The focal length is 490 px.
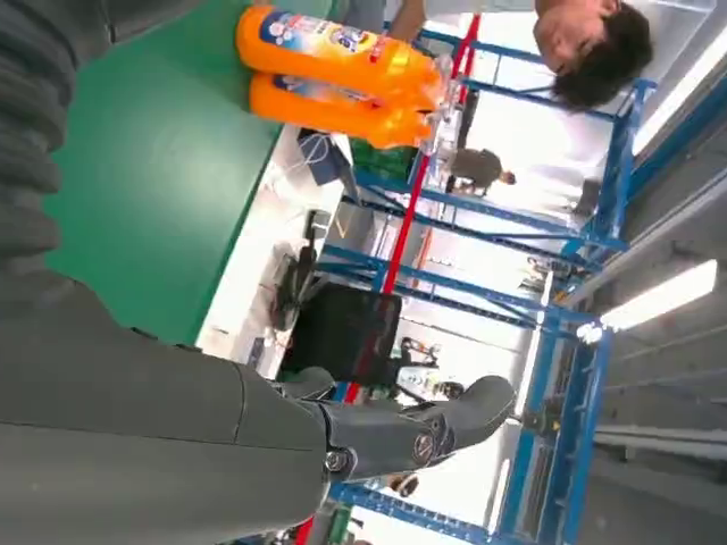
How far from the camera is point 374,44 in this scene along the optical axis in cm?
63.2

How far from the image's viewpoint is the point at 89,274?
0.532 meters

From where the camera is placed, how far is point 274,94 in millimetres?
741

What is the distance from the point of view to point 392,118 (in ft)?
2.290

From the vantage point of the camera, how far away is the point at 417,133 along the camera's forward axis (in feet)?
2.381

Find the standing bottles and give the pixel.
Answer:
[337,68]

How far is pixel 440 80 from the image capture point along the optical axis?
2.160 feet

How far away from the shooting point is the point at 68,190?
0.471 metres
